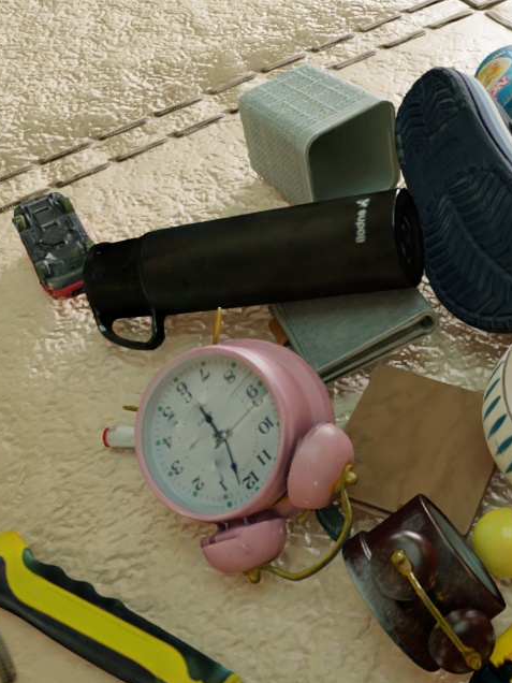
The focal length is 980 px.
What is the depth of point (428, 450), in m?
0.62
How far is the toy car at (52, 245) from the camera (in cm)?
78.1
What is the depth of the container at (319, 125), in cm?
82.2
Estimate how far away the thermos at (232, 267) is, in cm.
69.7
